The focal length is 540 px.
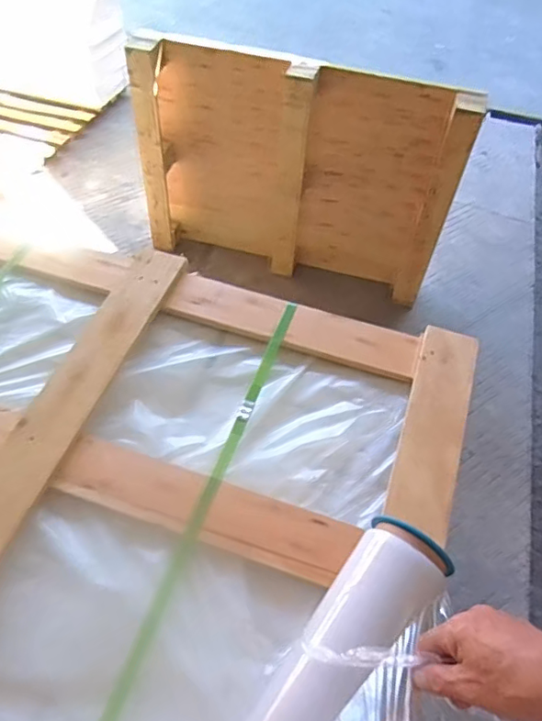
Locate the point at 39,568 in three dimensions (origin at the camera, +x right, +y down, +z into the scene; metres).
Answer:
(-0.271, 0.244, 0.637)

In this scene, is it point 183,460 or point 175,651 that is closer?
point 175,651

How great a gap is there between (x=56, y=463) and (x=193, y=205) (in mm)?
1619

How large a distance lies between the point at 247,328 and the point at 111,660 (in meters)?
0.478

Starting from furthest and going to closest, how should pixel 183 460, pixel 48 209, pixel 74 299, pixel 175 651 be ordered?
1. pixel 48 209
2. pixel 74 299
3. pixel 183 460
4. pixel 175 651

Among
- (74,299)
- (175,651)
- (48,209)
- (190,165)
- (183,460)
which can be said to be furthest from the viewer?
(48,209)

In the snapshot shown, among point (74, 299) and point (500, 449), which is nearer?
point (74, 299)

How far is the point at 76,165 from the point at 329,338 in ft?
7.077

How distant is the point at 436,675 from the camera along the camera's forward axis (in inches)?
16.63

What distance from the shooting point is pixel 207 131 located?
190.6 centimetres

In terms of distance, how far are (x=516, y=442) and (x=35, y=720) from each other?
1.537 m

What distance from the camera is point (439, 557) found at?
1.808 feet

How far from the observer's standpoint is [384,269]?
2.049 metres

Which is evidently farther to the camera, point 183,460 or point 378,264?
point 378,264

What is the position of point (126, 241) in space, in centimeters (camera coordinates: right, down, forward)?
(-60.6, -49.8, 227.4)

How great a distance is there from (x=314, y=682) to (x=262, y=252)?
1.765 meters

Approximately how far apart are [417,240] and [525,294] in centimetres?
60.7

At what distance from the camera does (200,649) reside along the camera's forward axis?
23.57 inches

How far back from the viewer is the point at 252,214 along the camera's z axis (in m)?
2.037

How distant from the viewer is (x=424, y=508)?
683 mm

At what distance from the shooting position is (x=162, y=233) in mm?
2139

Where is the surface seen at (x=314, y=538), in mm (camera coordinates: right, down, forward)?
(53, 215, 655)

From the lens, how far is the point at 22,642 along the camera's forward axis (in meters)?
0.596
